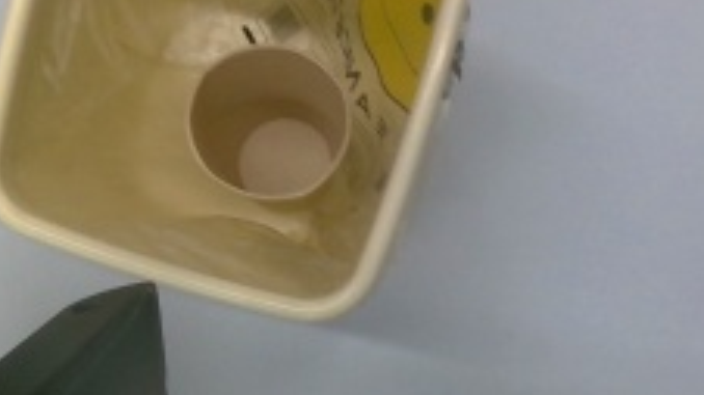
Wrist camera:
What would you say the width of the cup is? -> 8.4 cm
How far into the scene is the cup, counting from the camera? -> 38.2 cm
